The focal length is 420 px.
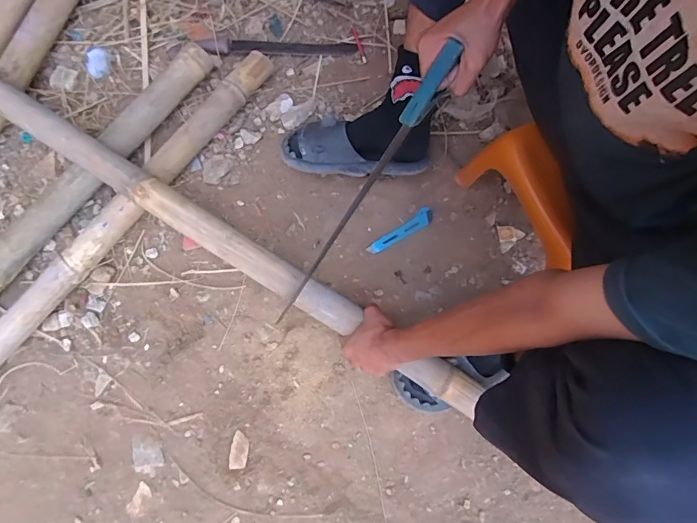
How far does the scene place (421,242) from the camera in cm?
85.1

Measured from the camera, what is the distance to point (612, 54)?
33.7 cm

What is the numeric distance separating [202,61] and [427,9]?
0.466 meters

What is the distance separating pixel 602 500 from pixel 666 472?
5.0cm

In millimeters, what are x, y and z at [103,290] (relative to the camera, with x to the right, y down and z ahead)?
(-465, 55, 806)

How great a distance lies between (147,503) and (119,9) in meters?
0.996

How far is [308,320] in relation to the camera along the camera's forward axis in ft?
2.657

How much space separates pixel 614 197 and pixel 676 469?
272mm

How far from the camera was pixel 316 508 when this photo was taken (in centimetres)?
73.8

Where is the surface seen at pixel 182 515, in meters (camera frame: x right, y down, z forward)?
(-0.288, 0.439, 0.734)

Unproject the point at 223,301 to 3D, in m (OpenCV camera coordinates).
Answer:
(-0.241, 0.077, 0.820)

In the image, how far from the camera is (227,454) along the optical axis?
75.4 cm

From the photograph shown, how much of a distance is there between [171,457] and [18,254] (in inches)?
17.92

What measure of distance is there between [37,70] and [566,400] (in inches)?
43.24

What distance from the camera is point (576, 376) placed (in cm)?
33.8

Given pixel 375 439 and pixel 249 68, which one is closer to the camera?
pixel 375 439

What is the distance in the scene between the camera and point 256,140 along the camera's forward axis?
2.880ft

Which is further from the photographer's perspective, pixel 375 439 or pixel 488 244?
pixel 488 244

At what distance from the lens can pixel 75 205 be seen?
31.88 inches

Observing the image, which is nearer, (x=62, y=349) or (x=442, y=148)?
(x=62, y=349)

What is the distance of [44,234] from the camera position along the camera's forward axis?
789 millimetres
